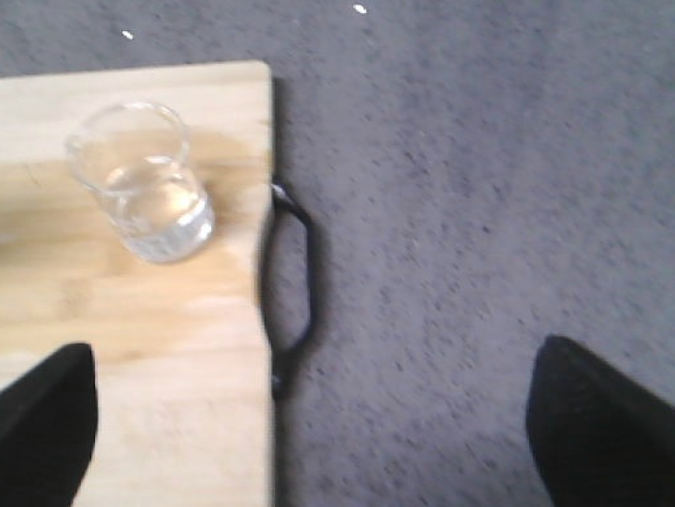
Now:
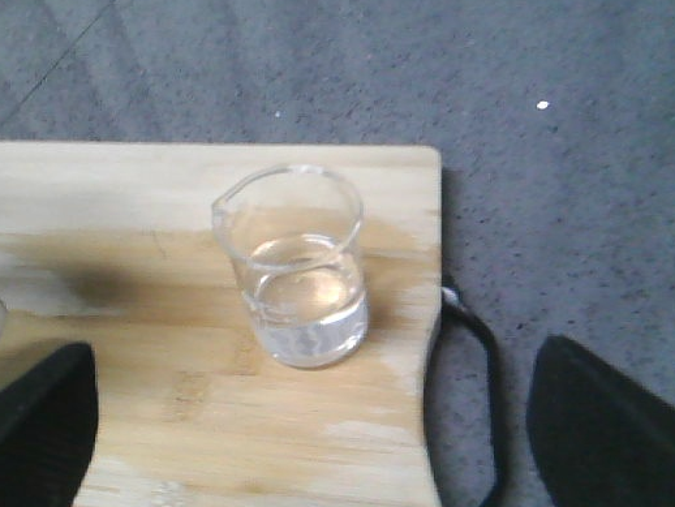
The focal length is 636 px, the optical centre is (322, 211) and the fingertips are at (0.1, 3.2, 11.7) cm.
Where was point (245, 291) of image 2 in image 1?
[105, 211]
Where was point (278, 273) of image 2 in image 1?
[129, 193]
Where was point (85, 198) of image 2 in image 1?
out of view
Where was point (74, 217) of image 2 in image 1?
out of view
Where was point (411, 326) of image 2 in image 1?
[247, 219]
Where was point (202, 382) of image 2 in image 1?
[85, 285]
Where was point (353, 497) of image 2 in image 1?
[207, 349]
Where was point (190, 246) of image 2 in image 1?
[61, 174]
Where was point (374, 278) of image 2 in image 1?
[217, 183]
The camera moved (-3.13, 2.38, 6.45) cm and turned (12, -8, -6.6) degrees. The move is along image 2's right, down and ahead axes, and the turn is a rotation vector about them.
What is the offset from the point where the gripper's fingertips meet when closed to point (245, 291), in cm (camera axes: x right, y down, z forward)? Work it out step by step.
Match in image 1: (105, 211)
Lens distortion: small
Corrected for the turn = (105, 211) rotated by (-12, 8, 6.6) degrees = (191, 324)
Shift in x = 191 - 245 = -54 px
Pixels from centre = 191 - 322 = -131 px
Depth = (focal length × move right - pixels from centre × move ahead) / shift = (636 × (-3.13) - (-131) × 6.45) / (-54) = (-1990.68 - (-844.95)) / (-54) = -1145.73 / (-54) = 21.2 cm
Right of the camera = (x - centre x) × depth / focal length = (245 - 322) × 21.2 / 636 = -2.6 cm
Down from the camera = (y - centre y) × depth / focal length = (291 - 211) × 21.2 / 636 = 2.7 cm
From the fingertips = (right, down, depth) - fingertips = (-2.6, 2.7, 21.2) - (0.1, 3.2, 11.7) = (-2.7, -0.5, 9.5) cm
Would closing now pinch that exact spot? no
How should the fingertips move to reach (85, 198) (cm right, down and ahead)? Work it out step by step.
Match in image 1: out of view, so can't triangulate
Estimated depth ≈ 31.4 cm
Right of the camera = (x - centre x) × depth / focal length = (85 - 322) × 31.4 / 636 = -11.7 cm
Down from the camera = (y - centre y) × depth / focal length = (198 - 211) × 31.4 / 636 = -0.6 cm
From the fingertips = (right, down, depth) - fingertips = (-11.7, -0.6, 31.4) - (0.1, 3.2, 11.7) = (-11.8, -3.8, 19.7) cm
Would closing now pinch that exact spot? no
